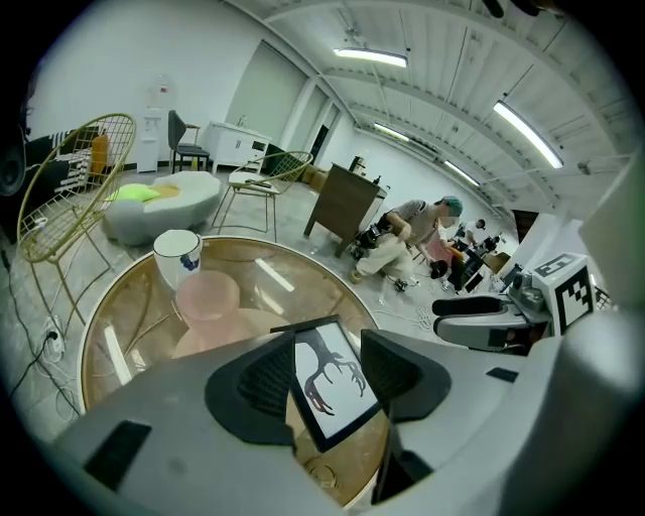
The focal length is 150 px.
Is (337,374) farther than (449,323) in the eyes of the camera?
Yes

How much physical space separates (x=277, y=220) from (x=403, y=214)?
1.250m

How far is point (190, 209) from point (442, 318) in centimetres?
104.0

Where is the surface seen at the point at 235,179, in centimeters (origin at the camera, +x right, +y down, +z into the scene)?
(-50.4, -44.4, 71.8)

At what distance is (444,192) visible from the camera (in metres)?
3.921

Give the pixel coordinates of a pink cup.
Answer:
(208, 296)

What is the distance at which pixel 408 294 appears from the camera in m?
1.532

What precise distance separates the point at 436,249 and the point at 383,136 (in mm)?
4296

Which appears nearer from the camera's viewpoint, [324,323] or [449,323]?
[449,323]

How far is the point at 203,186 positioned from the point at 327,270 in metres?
1.046

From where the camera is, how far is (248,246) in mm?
415

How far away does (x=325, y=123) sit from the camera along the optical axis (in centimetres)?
373.4

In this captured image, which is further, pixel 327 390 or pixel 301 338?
pixel 301 338

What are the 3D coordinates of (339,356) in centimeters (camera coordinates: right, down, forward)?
(2.4, 17.6, 25.0)

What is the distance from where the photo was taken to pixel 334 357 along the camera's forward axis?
0.245 meters

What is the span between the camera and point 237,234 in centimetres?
108.0

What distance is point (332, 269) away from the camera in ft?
4.225

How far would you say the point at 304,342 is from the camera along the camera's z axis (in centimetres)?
24.6
